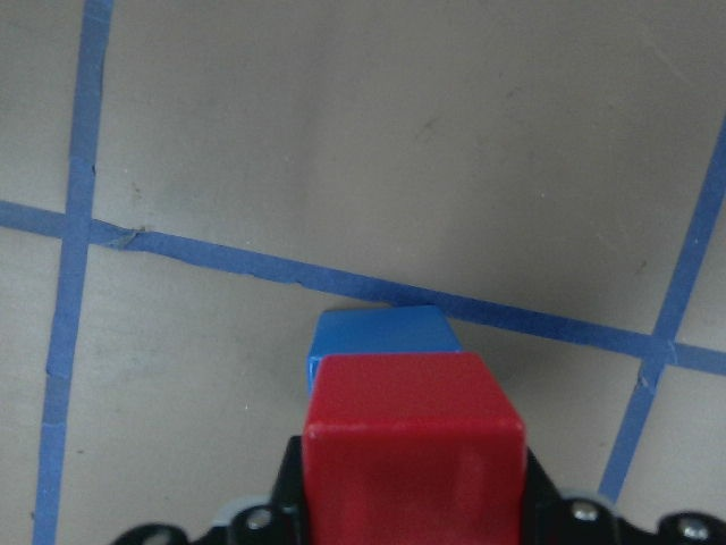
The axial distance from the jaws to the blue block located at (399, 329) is 2.8 cm.
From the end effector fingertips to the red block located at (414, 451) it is 4.6 cm.
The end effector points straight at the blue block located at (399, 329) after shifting 0.0 cm to the left and 3.6 cm up.
